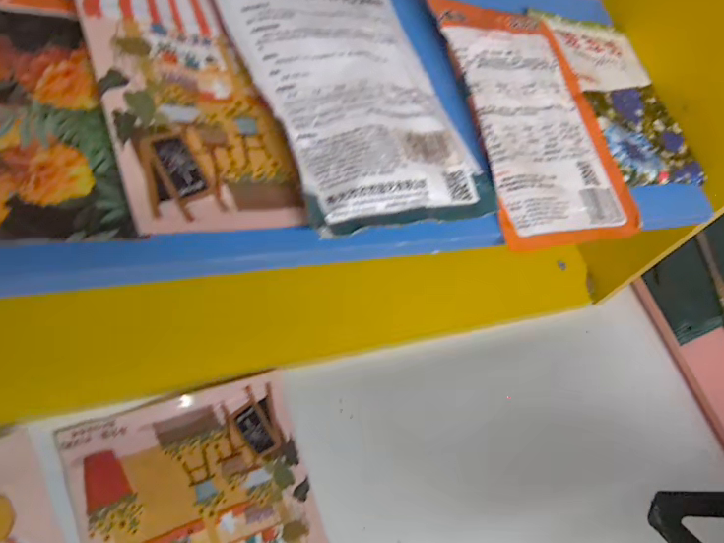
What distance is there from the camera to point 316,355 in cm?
43.1

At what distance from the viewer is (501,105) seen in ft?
1.293

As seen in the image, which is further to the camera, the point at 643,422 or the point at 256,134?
the point at 643,422

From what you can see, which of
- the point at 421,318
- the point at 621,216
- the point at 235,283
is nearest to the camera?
the point at 621,216

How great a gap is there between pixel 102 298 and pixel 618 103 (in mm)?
346

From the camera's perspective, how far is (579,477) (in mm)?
471

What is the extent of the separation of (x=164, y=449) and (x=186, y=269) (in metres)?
0.141

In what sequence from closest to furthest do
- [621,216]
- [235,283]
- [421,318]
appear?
[621,216], [235,283], [421,318]

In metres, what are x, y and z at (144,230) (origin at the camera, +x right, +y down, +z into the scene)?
(-0.076, -0.015, 0.267)

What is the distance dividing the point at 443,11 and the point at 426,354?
0.710 ft

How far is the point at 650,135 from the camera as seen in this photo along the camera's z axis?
0.447 metres

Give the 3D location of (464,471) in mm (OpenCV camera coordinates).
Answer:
(71, 123, 441)

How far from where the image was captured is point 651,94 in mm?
474

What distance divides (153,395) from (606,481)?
1.031 ft

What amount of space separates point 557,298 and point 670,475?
0.162 metres

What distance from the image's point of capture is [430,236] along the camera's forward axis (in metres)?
0.329

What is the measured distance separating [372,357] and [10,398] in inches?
7.67

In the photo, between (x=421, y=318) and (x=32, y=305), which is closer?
(x=32, y=305)

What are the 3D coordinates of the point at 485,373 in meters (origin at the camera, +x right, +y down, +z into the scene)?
(0.093, 0.069, 0.484)

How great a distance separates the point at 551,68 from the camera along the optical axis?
0.427 metres

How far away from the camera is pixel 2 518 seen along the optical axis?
1.137 ft

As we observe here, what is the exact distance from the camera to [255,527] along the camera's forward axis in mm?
383

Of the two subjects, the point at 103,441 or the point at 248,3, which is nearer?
the point at 248,3
